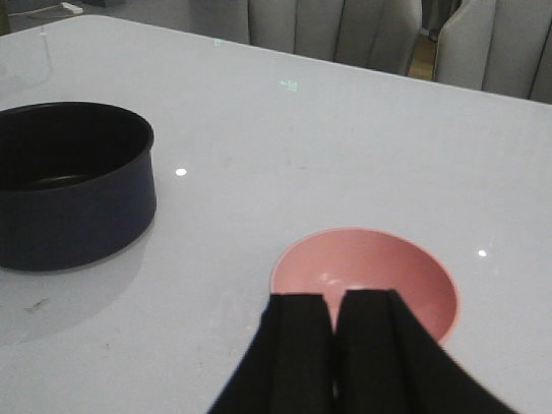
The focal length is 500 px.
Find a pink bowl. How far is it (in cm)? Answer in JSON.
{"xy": [330, 261], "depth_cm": 40.7}
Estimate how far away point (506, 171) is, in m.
0.628
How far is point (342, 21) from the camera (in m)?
1.397
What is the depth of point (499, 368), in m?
0.372
